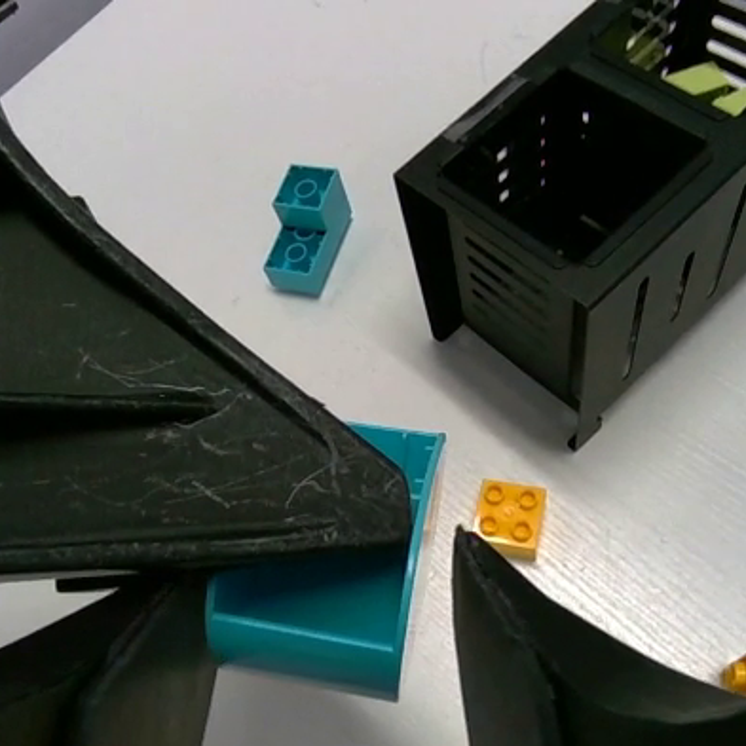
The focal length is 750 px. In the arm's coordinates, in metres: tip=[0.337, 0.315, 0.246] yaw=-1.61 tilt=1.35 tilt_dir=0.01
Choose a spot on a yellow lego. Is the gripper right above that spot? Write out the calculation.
Yellow lego: at (511, 507)
Going straight down, the gripper lands at: (339, 549)
Offset right in the image ≈ 0.033 m
Offset up in the image ≈ 0.091 m
Image right, in the arm's axes = (cos(yaw), sin(yaw)) = (cos(-1.61), sin(-1.61)) = (-0.039, -0.999)
Image up, in the arm's axes = (-sin(yaw), cos(yaw)) = (0.999, -0.039)
Move = offset right × image right + offset up × image up = 0.033 × (-0.039, -0.999) + 0.091 × (0.999, -0.039) = (0.090, -0.037) m
Goal = tip + move = (0.337, 0.315) + (0.090, -0.037) = (0.427, 0.278) m
Distance to move = √(0.090² + (-0.037)²) = 0.097 m
Lined up (within 0.02 m)? 0.097 ≥ 0.02, so no
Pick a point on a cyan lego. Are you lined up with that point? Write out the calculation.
Cyan lego: at (314, 200)
Going straight down, the gripper lands at: (339, 549)
Offset right in the image ≈ -0.066 m
Offset up in the image ≈ 0.286 m
Image right, in the arm's axes = (cos(yaw), sin(yaw)) = (cos(-1.61), sin(-1.61)) = (-0.039, -0.999)
Image up, in the arm's axes = (-sin(yaw), cos(yaw)) = (0.999, -0.039)
Move = offset right × image right + offset up × image up = -0.066 × (-0.039, -0.999) + 0.286 × (0.999, -0.039) = (0.288, 0.055) m
Goal = tip + move = (0.337, 0.315) + (0.288, 0.055) = (0.625, 0.370) m
Distance to move = √(0.288² + 0.055²) = 0.293 m
Lined up (within 0.02 m)? 0.293 ≥ 0.02, so no
